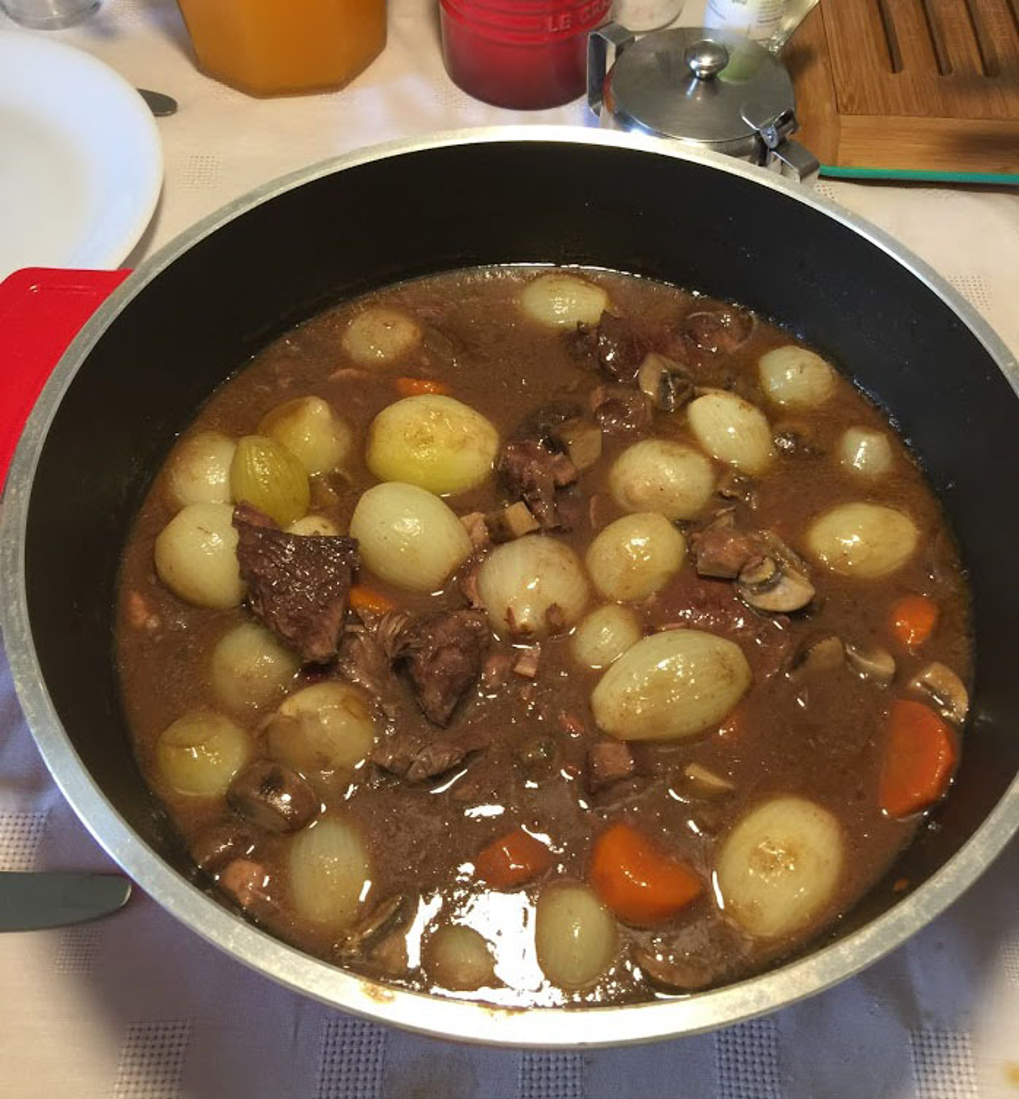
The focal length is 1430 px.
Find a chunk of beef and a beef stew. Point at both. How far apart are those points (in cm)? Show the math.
Chunk of beef: at (295, 581), depth ≈ 44.5 cm
Beef stew: at (545, 637), depth ≈ 46.4 cm
Difference across the image ≈ 8.0 cm
Depth difference = 46.4 - 44.5 = 1.9 cm
Distance = sqrt(difference across the image^2 + depth difference^2) = sqrt(8.0^2 + 1.9^2) = 8.2 cm
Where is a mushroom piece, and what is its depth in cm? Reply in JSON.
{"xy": [273, 797], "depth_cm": 42.8}
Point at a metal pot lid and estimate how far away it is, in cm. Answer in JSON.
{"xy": [698, 85], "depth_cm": 57.8}
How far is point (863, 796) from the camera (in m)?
0.442
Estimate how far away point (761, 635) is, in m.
0.471
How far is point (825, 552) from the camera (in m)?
0.486
